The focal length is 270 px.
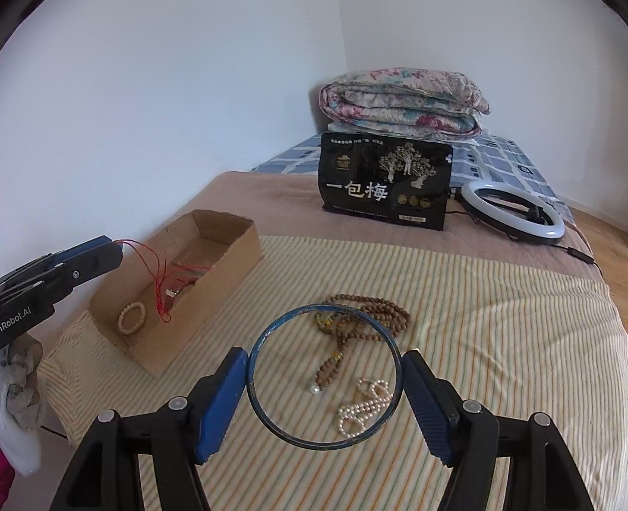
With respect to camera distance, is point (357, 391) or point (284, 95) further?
point (284, 95)

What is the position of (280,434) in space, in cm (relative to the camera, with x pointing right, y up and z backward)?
(-1.5, -7.5, -9.3)

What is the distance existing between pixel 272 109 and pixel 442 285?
88.1 centimetres

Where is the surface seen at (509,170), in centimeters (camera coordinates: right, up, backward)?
(68.3, 32.2, -71.7)

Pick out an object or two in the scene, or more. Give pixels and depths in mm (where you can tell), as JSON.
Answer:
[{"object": "bangle", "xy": [250, 365]}, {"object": "box", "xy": [233, 257], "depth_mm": 347}]

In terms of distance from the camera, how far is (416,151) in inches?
15.33

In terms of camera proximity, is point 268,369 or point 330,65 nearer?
point 268,369

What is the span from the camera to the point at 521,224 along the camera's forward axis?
35.9 centimetres

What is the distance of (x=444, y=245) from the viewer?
0.39 metres

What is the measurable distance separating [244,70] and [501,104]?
1.34 meters

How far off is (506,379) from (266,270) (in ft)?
1.14

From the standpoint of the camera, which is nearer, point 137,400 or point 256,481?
point 256,481

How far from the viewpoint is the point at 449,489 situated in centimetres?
3.7

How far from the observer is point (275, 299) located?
0.34 metres

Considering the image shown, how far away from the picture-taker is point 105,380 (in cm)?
25.2

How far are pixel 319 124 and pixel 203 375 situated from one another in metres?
1.25

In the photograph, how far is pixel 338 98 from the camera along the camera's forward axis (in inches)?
41.40

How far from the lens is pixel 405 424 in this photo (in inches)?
7.59
